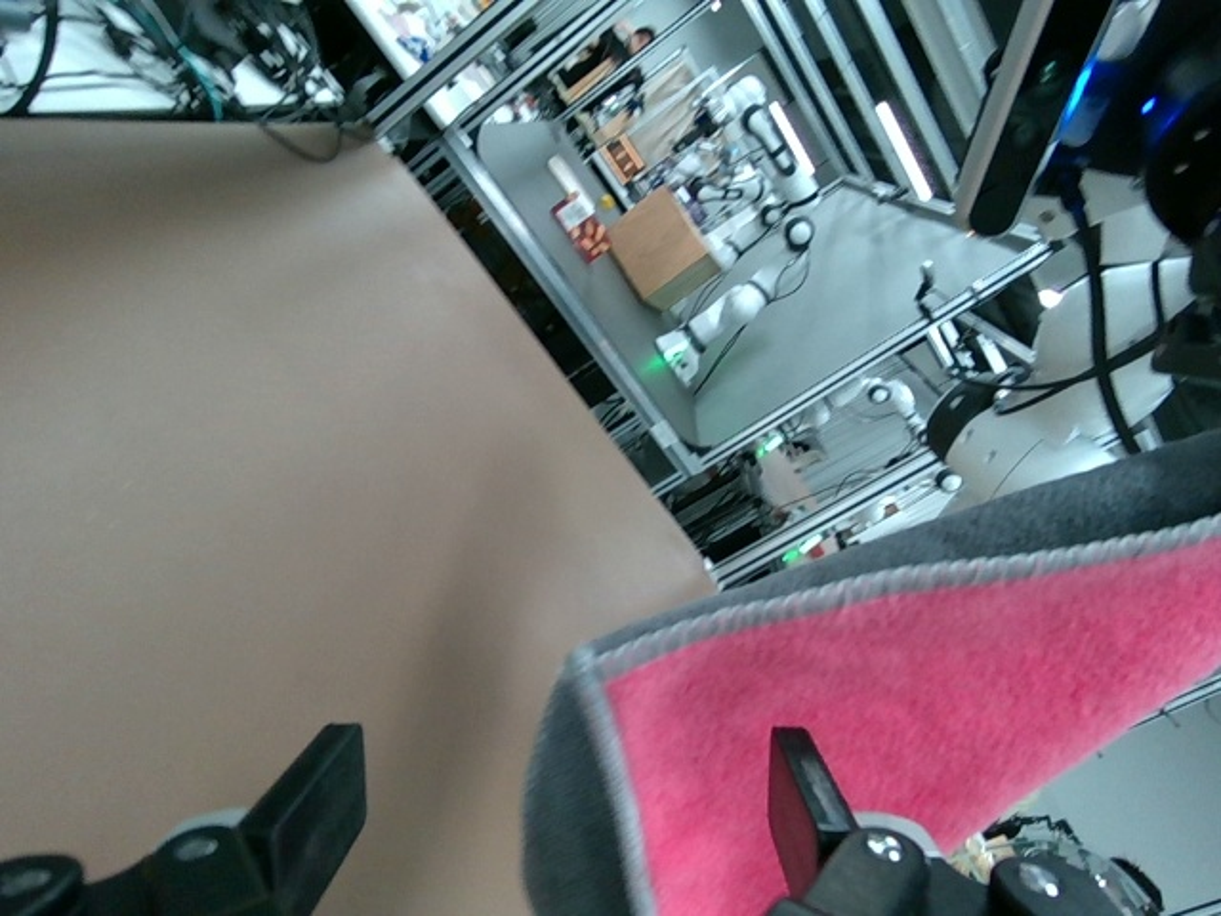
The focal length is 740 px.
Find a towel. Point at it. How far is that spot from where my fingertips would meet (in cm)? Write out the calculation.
Where the fingertips would meet: pixel (570, 745), depth ~ 16.4 cm
Towel: pixel (960, 657), depth ~ 20.0 cm
Forward = object depth - fingertip depth = 20.0 - 16.4 = 3.6 cm
Right of the fingertips ~ 10.4 cm
Down from the fingertips ~ -1.0 cm
Distance = sqrt(forward**2 + right**2 + down**2) = sqrt(3.6**2 + 10.4**2 + (-1.0)**2) = 11.1 cm
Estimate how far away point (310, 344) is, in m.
0.82
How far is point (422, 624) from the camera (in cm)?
71.7
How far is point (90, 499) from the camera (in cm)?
48.7
